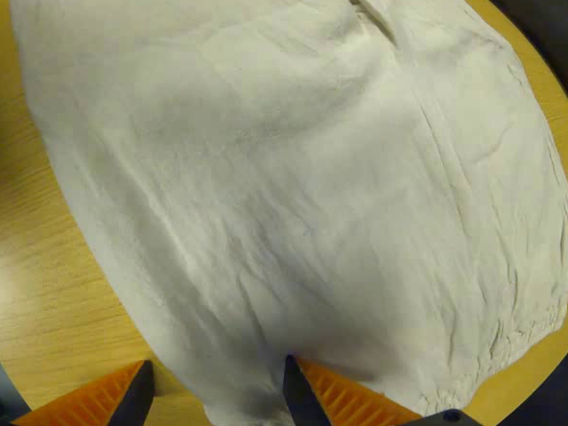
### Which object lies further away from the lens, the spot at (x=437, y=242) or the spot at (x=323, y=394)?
Of the two, the spot at (x=437, y=242) and the spot at (x=323, y=394), the farther is the spot at (x=437, y=242).

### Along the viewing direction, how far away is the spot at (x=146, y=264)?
The distance from the camera to the spot at (x=146, y=264) is 11.7 cm.

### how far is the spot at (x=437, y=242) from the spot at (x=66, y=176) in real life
The Euclidean distance from the spot at (x=66, y=176) to the spot at (x=437, y=242) measures 18.8 cm.

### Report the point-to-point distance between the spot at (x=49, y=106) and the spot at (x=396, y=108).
Straight-line distance, the spot at (x=49, y=106) to the spot at (x=396, y=108): 18.2 cm.

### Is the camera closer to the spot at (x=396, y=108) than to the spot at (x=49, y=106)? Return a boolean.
False

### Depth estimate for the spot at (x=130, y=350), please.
The spot at (x=130, y=350) lies at roughly 11.5 cm from the camera.

